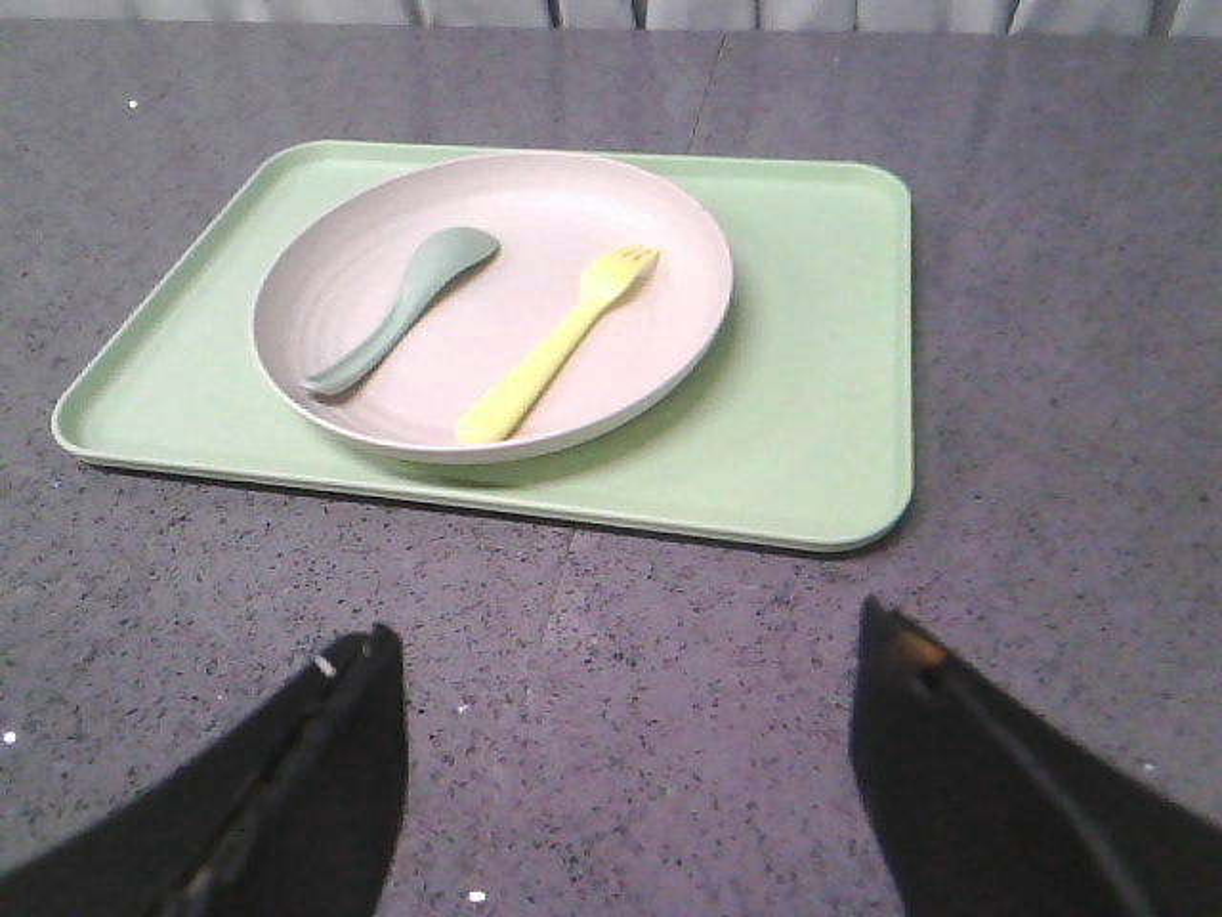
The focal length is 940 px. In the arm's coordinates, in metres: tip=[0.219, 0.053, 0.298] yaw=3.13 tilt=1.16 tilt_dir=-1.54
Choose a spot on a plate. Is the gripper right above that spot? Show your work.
Plate: at (631, 346)
Going straight down, the gripper lands: below the picture
Offset right in the picture ≈ -0.011 m
Offset up in the picture ≈ 0.285 m
Picture right, in the arm's axes = (cos(yaw), sin(yaw)) = (cos(3.13), sin(3.13)) = (-1.000, 0.012)
Picture up, in the arm's axes = (-sin(yaw), cos(yaw)) = (-0.012, -1.000)
Move = offset right * picture right + offset up * picture up = -0.011 * (-1.000, 0.012) + 0.285 * (-0.012, -1.000) = (0.008, -0.285) m
Target = tip + move = (0.219, 0.053) + (0.008, -0.285) = (0.227, -0.232) m
Distance to move = sqrt(0.008^2 + (-0.285)^2) = 0.285 m
Lined up (within 0.02 m)? 0.285 >= 0.02, so no
